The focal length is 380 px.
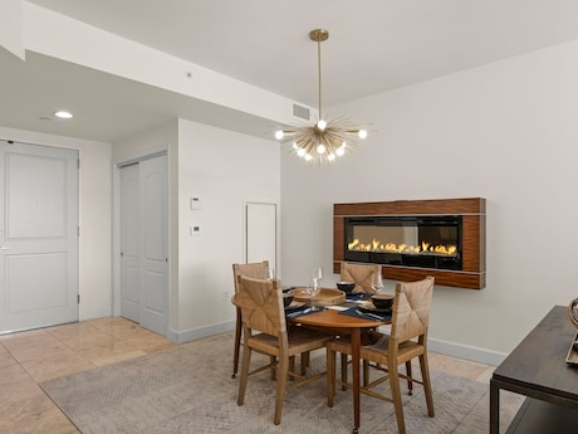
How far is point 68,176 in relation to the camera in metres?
5.13

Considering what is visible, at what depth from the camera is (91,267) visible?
5290mm

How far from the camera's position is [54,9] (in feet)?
8.89

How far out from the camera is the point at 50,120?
4.33 meters

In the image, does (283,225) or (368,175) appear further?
(283,225)

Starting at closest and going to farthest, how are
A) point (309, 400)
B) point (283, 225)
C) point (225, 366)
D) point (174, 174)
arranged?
1. point (309, 400)
2. point (225, 366)
3. point (174, 174)
4. point (283, 225)

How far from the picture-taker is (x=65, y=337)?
4421 millimetres

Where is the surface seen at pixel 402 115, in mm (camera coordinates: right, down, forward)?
(1205, -1071, 4093)

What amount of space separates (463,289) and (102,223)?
15.3 ft

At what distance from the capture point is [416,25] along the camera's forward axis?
9.58 ft

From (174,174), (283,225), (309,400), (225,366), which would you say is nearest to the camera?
(309,400)

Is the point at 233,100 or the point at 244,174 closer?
the point at 233,100

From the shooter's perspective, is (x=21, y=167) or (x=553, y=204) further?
(x=21, y=167)

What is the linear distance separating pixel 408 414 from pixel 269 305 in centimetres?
120

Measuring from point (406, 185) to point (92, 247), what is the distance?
4.20 meters

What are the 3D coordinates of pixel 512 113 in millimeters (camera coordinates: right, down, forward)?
(1961, -901, 3384)

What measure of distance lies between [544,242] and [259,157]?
10.9 ft

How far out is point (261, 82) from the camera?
13.3 feet

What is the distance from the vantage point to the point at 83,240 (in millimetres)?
5230

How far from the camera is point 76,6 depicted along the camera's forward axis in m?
2.68

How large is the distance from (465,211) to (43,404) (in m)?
3.70

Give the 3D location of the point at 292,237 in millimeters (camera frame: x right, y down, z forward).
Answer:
(45, 277, 5181)

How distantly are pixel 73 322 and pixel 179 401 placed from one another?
3.08 metres
